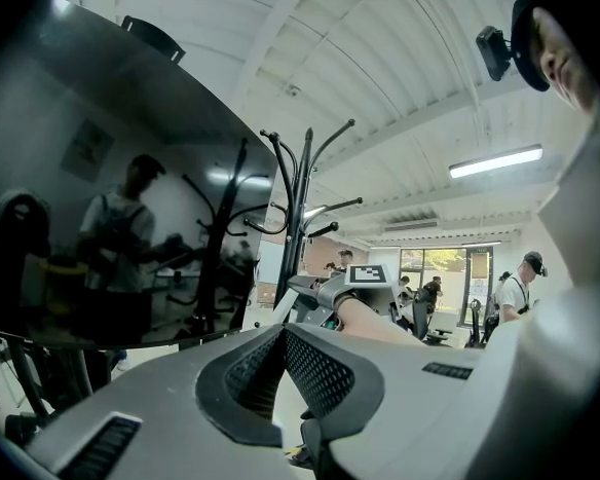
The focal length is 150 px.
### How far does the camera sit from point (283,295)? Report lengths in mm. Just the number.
380

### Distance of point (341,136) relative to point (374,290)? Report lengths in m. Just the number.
2.184

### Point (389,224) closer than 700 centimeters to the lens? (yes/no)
Yes.

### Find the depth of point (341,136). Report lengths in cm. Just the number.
179.9

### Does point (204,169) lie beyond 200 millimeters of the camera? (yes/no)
Yes.

